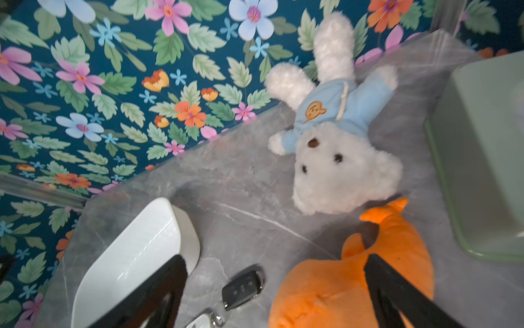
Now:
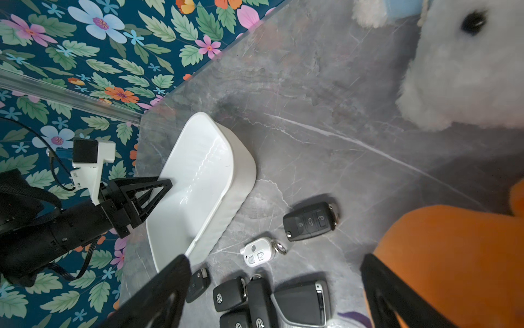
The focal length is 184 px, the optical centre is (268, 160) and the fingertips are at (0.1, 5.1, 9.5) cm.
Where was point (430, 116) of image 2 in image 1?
[306, 207]
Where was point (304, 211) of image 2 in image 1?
[238, 280]
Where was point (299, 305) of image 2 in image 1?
out of view
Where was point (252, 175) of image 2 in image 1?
[195, 255]
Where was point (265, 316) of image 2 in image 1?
out of view
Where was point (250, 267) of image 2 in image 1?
out of view
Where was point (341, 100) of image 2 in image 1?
[265, 195]
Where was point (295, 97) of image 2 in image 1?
[237, 190]
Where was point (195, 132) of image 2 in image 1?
[150, 216]
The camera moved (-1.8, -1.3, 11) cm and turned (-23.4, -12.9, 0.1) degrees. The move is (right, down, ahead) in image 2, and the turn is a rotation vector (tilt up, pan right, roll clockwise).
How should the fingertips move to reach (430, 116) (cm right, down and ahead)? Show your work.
In image 1: (306, 207)
Lens distortion: small
With the camera's turn undone = (306, 207) rotated by (23.4, 12.9, -0.1) degrees = (351, 131)
Disparity in x = 351 − 430 = -79 px
Pixels from centre = 351 − 268 = 83 px
Depth = (focal length × move right − pixels from centre × move ahead) ÷ disparity = (184 × (-1.8) − 83 × 11) ÷ (-79) = (-331.2 − 913) ÷ (-79) = -1244.2 ÷ (-79) = 15.7 cm
Right of the camera ≈ 13.8 cm
Down from the camera ≈ -3.4 cm
Offset = (right, down, depth) − fingertips = (13.8, -3.4, 15.7) − (0.1, 5.1, 9.5) = (13.7, -8.5, 6.2) cm
Between the fingers? no
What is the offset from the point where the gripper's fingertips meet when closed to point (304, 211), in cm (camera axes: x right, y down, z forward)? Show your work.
In image 1: (238, 280)
Lens distortion: small
With the camera's turn undone = (238, 280) rotated by (23.4, 12.9, -0.1) degrees = (282, 191)
Disparity in x = 282 − 304 = -22 px
Pixels from centre = 282 − 268 = 14 px
Depth = (focal length × move right − pixels from centre × move ahead) ÷ disparity = (184 × (-1.8) − 14 × 11) ÷ (-22) = (-331.2 − 154) ÷ (-22) = -485.2 ÷ (-22) = 22.1 cm
Right of the camera ≈ 4.3 cm
Down from the camera ≈ 5.8 cm
Offset = (right, down, depth) − fingertips = (4.3, 5.8, 22.1) − (0.1, 5.1, 9.5) = (4.2, 0.7, 12.6) cm
Between the fingers? no
